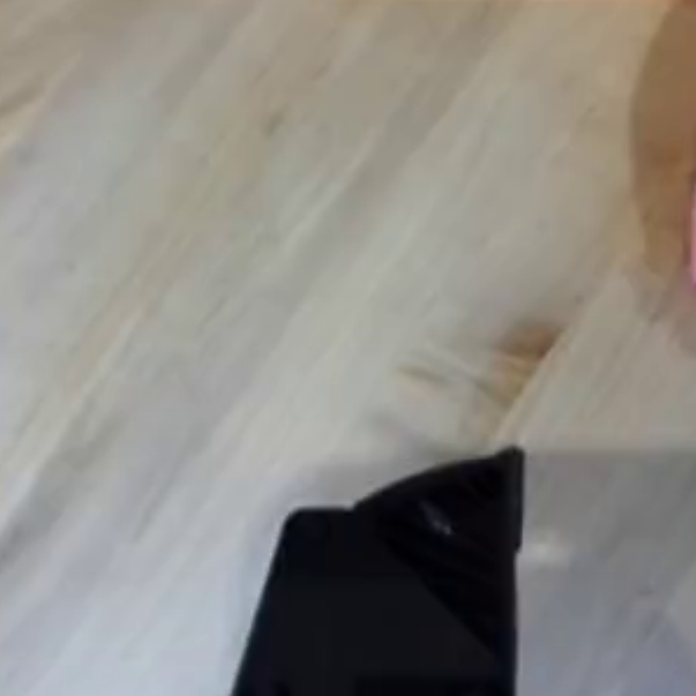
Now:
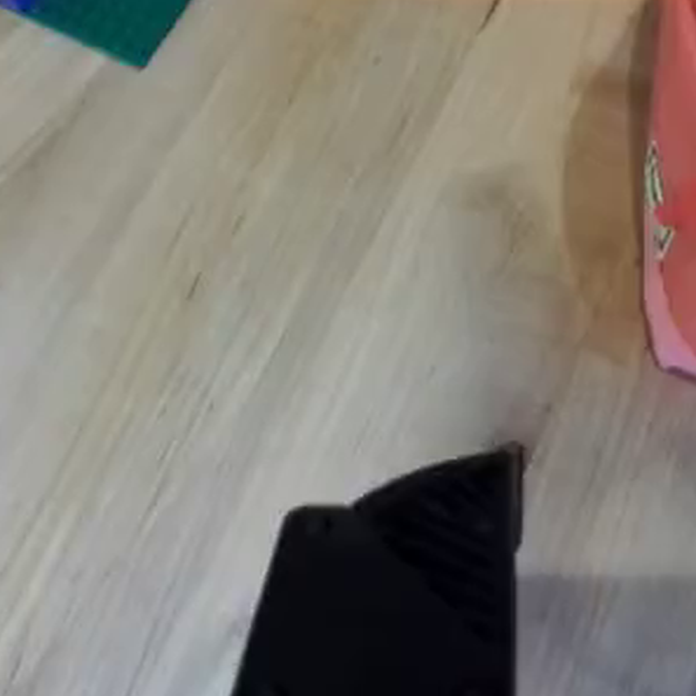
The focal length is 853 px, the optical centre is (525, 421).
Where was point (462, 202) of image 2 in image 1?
[539, 88]
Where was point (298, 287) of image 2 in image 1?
[371, 144]
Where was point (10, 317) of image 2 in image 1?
[107, 126]
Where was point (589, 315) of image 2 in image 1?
[636, 220]
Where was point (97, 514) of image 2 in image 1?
[162, 321]
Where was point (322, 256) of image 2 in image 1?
[397, 118]
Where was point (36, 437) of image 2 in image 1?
[117, 241]
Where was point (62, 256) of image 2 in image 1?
[160, 75]
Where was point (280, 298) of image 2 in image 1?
[352, 152]
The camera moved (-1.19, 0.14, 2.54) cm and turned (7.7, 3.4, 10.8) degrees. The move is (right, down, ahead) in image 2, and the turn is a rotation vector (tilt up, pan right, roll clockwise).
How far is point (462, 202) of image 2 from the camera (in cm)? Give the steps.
Same point in image 1: (539, 88)
Lens distortion: small
Without the rotation = (539, 88) rotated by (-7.7, -3.4, -10.8) degrees = (439, 221)
Disparity in x = 439 - 462 = -23 px
Pixels from centre = 439 - 525 = -86 px
Depth = (focal length · move right - pixels from centre · move ahead) / disparity = (853 · (-1.19) - (-86) · 2.54) / (-23) = (-1015.07 - (-218.44)) / (-23) = -796.63 / (-23) = 34.6 cm
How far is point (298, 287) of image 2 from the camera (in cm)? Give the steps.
Same point in image 1: (371, 144)
Lens distortion: small
Without the rotation = (371, 144) rotated by (-7.7, -3.4, -10.8) degrees = (286, 300)
Disparity in y = 300 - 287 = 13 px
Pixels from centre = 300 - 421 = -121 px
Depth = (focal length · move down - pixels from centre · move ahead) / disparity = (853 · 0.14 - (-121) · 2.54) / 13 = (119.42 - (-307.34)) / 13 = 426.76 / 13 = 32.8 cm
